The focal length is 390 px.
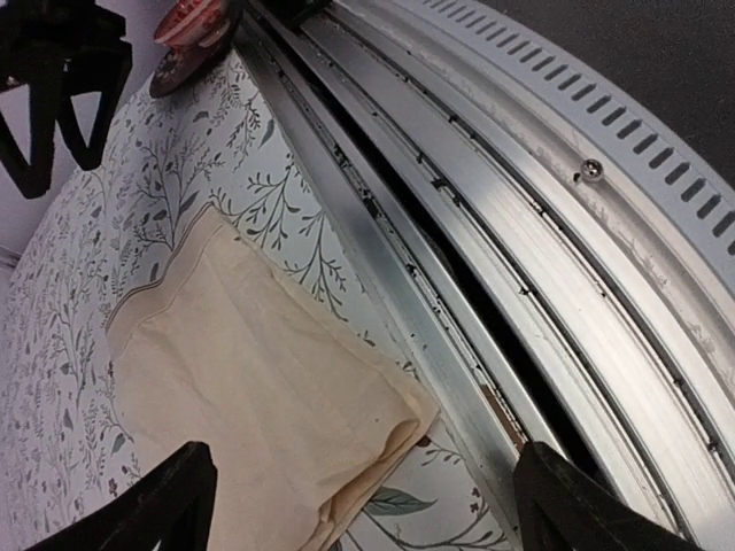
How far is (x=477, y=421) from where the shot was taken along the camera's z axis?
15.6cm

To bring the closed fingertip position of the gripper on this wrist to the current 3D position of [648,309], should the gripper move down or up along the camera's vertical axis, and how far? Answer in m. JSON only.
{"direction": "up", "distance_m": 0.036}

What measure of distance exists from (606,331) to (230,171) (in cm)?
27.2

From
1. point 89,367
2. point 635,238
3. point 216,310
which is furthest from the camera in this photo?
point 89,367

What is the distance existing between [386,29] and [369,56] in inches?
1.21

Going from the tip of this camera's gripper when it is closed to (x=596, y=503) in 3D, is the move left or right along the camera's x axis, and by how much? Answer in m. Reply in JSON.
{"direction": "right", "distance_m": 0.046}

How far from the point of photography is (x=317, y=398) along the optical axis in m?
0.187

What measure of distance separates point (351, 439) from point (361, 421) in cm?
1.1

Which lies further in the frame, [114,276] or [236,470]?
[114,276]

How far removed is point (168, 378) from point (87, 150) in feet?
0.538

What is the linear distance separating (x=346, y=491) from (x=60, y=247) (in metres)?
0.539

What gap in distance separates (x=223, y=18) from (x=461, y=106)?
0.320m

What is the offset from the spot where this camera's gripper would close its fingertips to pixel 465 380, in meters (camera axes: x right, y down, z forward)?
(0.045, -0.003, 0.073)

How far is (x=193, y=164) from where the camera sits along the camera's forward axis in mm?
320

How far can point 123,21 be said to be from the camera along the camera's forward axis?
17.8cm

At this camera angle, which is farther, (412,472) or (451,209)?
(451,209)

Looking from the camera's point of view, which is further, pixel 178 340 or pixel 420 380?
pixel 178 340

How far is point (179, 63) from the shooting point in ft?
1.320

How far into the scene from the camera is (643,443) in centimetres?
11.7

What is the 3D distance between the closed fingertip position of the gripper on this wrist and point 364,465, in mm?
75

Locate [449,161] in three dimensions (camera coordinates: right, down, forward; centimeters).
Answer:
(4.5, -5.8, 20.0)

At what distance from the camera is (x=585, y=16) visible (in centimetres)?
18.5

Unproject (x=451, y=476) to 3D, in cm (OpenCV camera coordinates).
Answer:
(3.7, 8.8, 14.9)

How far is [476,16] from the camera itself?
225mm

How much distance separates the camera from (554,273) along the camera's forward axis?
0.157m

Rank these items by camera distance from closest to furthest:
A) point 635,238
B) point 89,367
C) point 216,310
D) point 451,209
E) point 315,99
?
point 635,238
point 451,209
point 216,310
point 315,99
point 89,367

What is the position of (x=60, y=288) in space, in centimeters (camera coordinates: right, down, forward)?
(-39.8, 2.4, 40.6)
